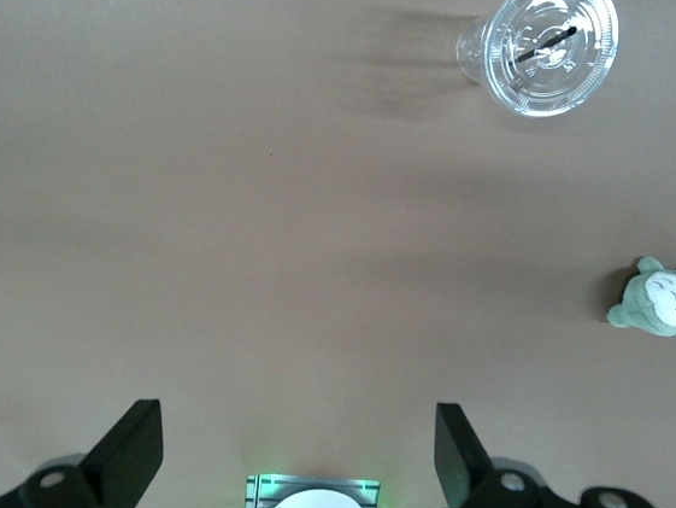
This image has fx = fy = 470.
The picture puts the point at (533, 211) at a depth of 54 cm.
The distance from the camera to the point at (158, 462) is 15 cm.
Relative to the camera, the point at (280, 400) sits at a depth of 63 cm.
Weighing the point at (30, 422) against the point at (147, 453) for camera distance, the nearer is the point at (147, 453).
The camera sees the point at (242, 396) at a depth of 62 cm.
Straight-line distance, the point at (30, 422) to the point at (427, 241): 58 cm.
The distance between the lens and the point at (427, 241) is 55 cm.
